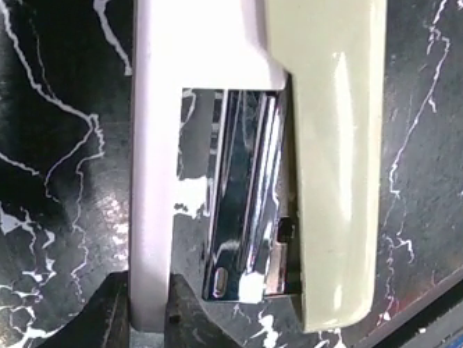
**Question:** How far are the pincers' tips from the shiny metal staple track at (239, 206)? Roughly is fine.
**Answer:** roughly 5 centimeters

